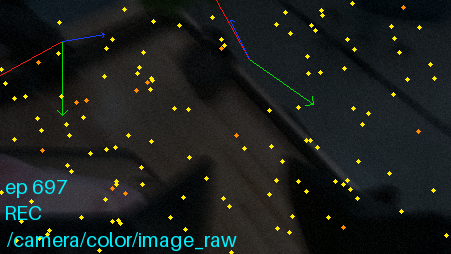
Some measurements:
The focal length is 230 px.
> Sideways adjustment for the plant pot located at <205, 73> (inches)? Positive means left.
+2.6
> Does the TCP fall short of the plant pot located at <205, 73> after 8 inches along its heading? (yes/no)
yes
